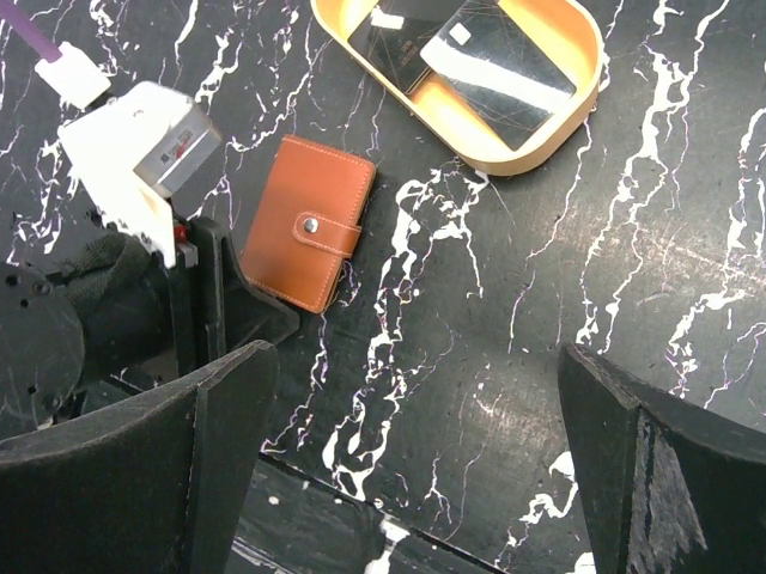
The brown leather card holder at x=304, y=230 — how far ahead of the fingertips along the approach axis? Use meters. Answer: Approx. 0.169 m.
Measure the sideways offset of the brown leather card holder at x=304, y=230 from the jaws. Use meters. Answer: Left: 0.080 m.
Does the end effector need a leftward or rightward shift to align with the tan tray at x=554, y=26? Answer: Right.
